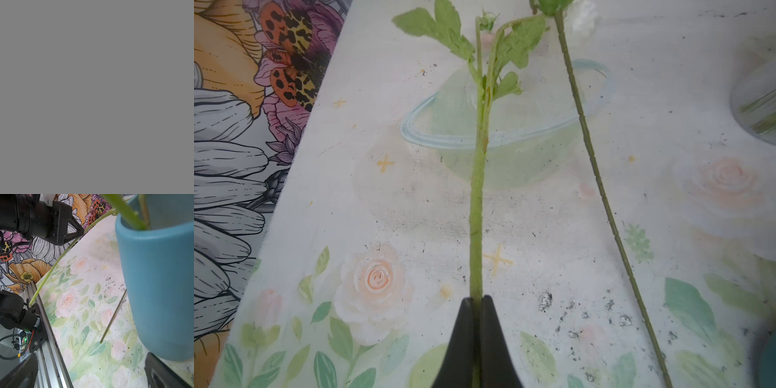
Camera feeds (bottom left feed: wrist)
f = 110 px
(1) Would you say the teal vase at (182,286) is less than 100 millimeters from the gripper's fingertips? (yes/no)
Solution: yes
